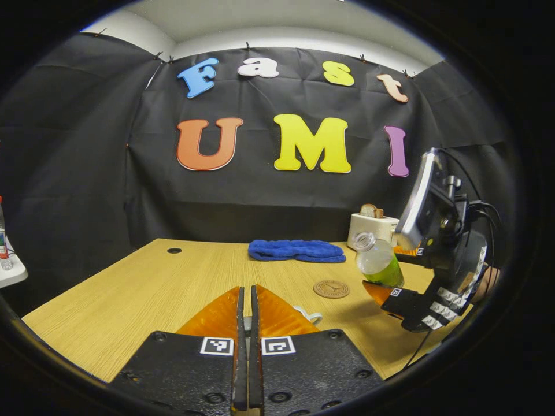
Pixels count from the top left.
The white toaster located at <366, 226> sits 62.6 centimeters from the camera.
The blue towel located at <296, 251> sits 59.2 centimeters from the camera.
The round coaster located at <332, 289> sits 38.6 centimeters from the camera.
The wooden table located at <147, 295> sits 27.1 centimeters from the camera.
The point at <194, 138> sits 72.2 centimeters from the camera.
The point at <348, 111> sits 77.9 centimeters from the camera.
